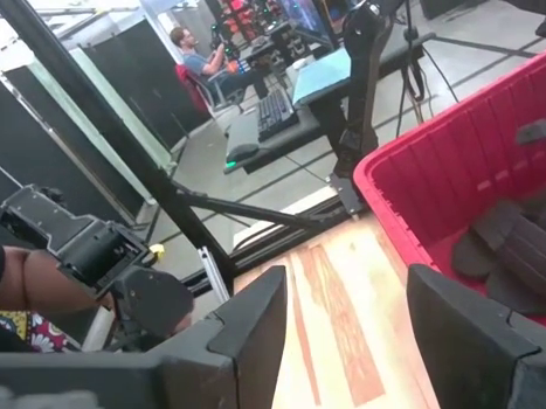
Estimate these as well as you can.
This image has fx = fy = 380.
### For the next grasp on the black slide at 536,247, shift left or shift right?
right

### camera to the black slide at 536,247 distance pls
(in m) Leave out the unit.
0.447

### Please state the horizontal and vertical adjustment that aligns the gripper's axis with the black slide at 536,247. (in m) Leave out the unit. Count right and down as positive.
[0.254, 0.139]

